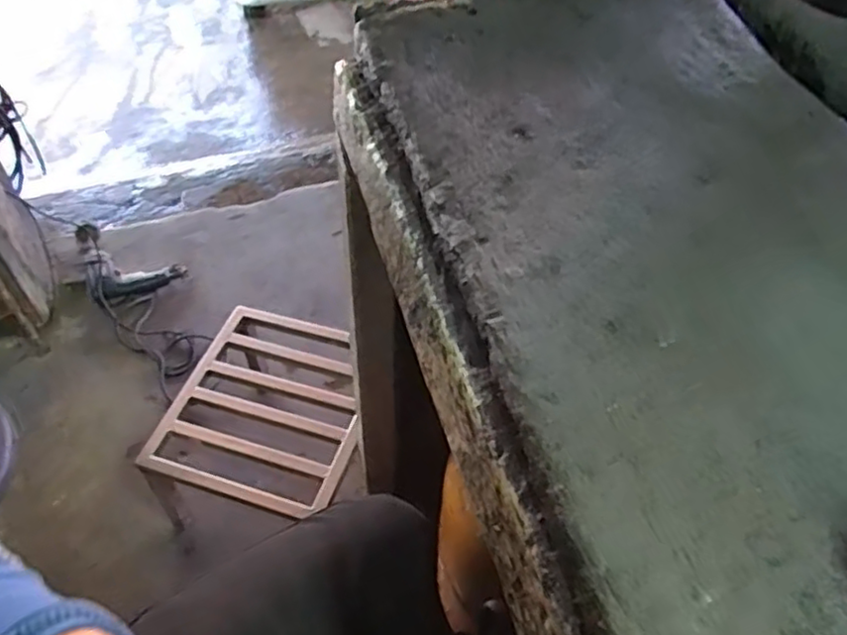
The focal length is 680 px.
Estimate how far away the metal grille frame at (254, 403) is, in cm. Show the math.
Endpoints: (176, 392), (356, 450)
True span ~ 30.1 cm
Span in pixels = sqrt((356 - 176)**2 + (450 - 392)**2) = 189 px
Distance = focal length * true span / span in pixels = 680 * 30.1 / 189 = 108.3 cm
